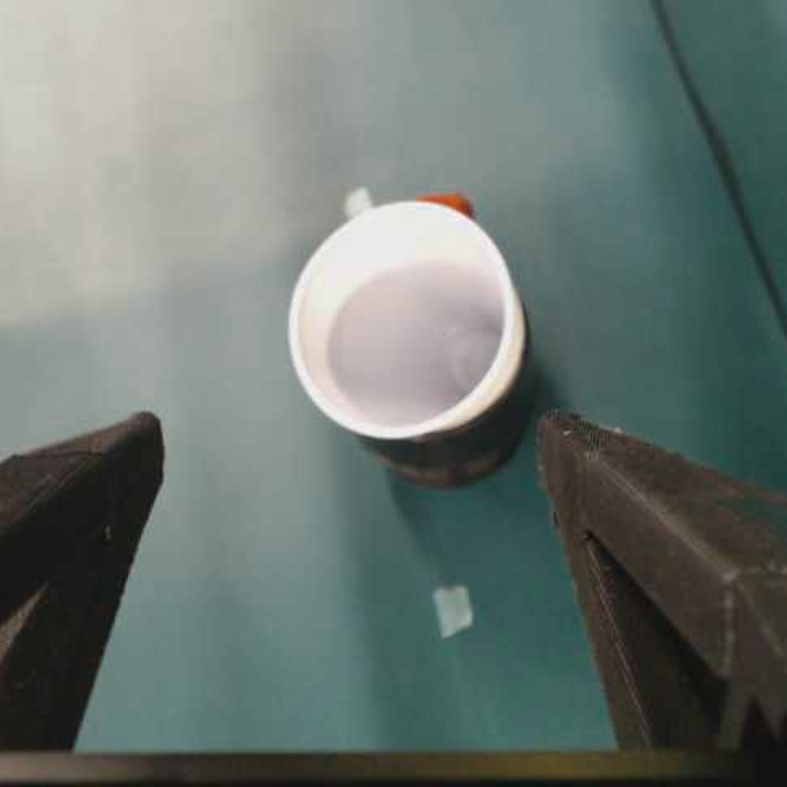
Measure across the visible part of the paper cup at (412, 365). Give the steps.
Real size ≈ 9.9 cm
Edges: (385, 203), (432, 483)
Apparent size = sqrt((432 - 385)^2 + (483 - 203)^2) = 284 px
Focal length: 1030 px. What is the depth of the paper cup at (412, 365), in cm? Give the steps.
Depth = focal length * real size / apparent size = 1030 * 9.9 / 284 = 35.9 cm
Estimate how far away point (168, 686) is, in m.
0.392
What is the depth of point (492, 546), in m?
0.390
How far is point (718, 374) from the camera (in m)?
0.398
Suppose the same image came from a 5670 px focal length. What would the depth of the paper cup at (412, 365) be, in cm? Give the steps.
Depth = focal length * real size / apparent size = 5670 * 9.9 / 284 = 197.7 cm
